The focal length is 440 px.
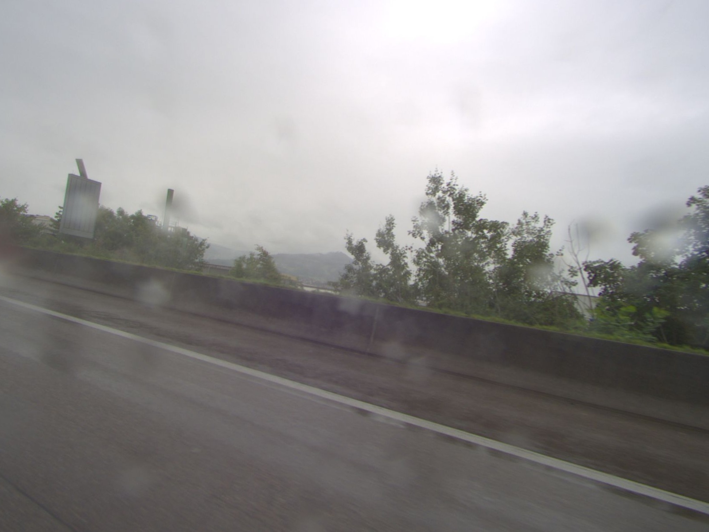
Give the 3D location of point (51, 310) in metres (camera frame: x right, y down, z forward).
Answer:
(-6.72, 0.94, 9.29)

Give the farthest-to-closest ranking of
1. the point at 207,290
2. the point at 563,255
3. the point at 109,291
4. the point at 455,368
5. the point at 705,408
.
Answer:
the point at 563,255
the point at 109,291
the point at 207,290
the point at 455,368
the point at 705,408

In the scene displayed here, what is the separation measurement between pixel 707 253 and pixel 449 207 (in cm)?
885

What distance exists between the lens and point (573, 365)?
8.11m

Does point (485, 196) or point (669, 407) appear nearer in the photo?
point (669, 407)

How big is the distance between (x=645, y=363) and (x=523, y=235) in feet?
33.2

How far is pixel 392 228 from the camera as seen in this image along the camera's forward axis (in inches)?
695

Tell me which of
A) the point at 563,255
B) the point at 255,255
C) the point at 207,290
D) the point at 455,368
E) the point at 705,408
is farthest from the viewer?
the point at 255,255

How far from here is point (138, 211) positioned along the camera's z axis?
31.3 meters

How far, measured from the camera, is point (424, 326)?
372 inches

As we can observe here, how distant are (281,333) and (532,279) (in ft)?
39.3

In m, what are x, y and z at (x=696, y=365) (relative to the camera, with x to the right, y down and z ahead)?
(5.51, 1.55, 7.36)

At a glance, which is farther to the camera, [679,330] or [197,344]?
[679,330]

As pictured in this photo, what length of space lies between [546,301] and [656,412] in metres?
11.5

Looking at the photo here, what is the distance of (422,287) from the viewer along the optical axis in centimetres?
2064

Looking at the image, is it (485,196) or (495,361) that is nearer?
(495,361)

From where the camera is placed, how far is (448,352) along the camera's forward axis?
911 cm

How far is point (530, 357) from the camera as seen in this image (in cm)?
843

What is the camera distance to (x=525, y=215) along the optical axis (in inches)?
671

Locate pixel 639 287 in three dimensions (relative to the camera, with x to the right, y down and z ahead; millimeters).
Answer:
(10225, 781, 16364)

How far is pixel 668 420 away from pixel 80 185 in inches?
788

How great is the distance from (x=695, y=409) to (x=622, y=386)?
0.99 metres

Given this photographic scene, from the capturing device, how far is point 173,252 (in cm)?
2297
